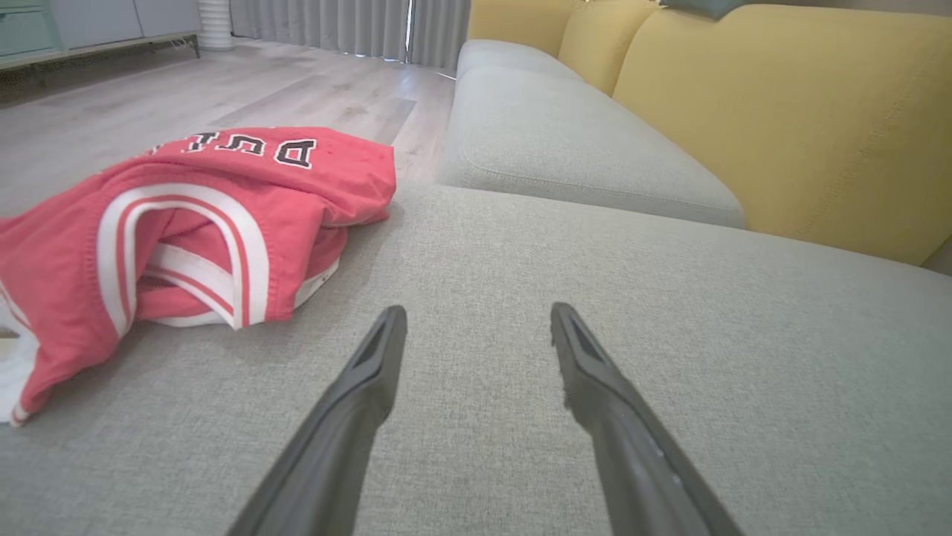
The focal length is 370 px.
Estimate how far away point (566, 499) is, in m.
0.167
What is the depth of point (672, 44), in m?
1.061
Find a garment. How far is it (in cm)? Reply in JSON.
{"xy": [193, 222], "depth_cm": 21.2}
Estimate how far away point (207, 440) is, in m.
0.165
